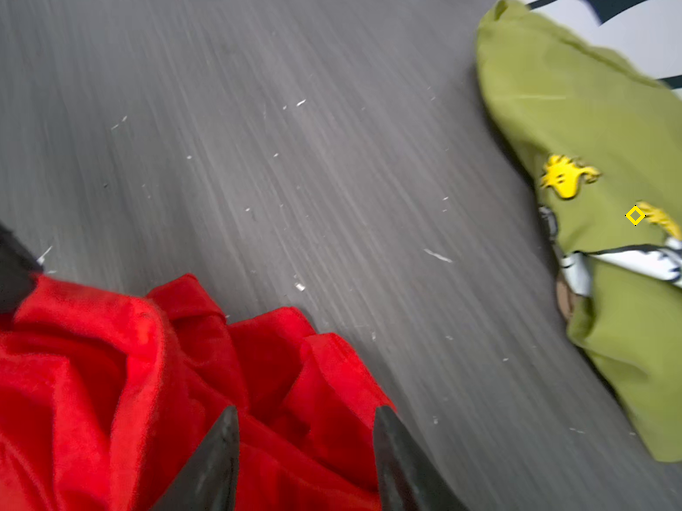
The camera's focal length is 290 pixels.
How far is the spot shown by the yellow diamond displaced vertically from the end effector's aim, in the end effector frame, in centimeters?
Up by 2.4 centimeters
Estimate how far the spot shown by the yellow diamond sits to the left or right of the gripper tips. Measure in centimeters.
Right by 20.7 centimeters
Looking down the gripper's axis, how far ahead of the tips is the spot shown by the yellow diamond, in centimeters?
About 11.1 centimeters
